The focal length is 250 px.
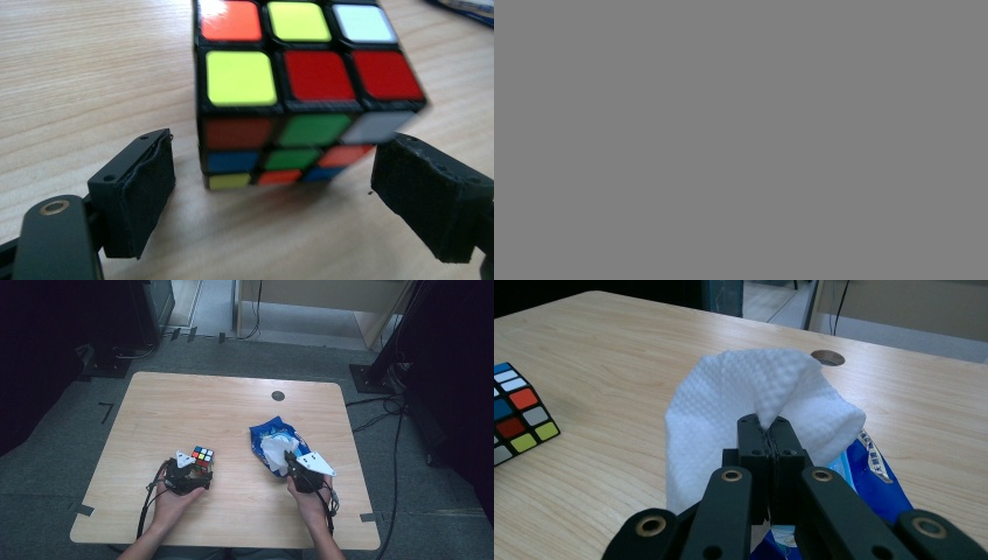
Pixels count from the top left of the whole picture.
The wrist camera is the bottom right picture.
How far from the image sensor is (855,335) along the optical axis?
1.489 meters

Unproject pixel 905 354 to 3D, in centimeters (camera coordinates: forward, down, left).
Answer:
(39.1, -10.2, -25.8)

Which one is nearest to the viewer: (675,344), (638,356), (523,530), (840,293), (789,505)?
(789,505)

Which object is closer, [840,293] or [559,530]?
[559,530]

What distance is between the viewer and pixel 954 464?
0.756 ft

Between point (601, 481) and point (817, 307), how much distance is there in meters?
1.584

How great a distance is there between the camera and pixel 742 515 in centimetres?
5.6

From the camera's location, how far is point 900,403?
0.297m

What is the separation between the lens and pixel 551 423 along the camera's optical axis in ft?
0.757

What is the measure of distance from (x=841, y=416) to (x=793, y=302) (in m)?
2.797

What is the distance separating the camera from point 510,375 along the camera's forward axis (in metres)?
0.211

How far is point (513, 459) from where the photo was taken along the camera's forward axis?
217 millimetres

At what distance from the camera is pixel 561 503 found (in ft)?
0.619

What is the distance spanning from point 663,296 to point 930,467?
1413mm

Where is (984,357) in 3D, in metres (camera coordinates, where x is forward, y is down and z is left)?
(1.425, -0.352, -1.378)

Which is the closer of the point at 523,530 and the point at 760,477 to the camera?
the point at 760,477

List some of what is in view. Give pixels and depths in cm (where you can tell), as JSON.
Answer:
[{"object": "blue pack", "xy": [874, 497]}, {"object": "white tissue", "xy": [739, 391], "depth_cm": 12.3}]

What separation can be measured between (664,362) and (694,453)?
25.9 cm
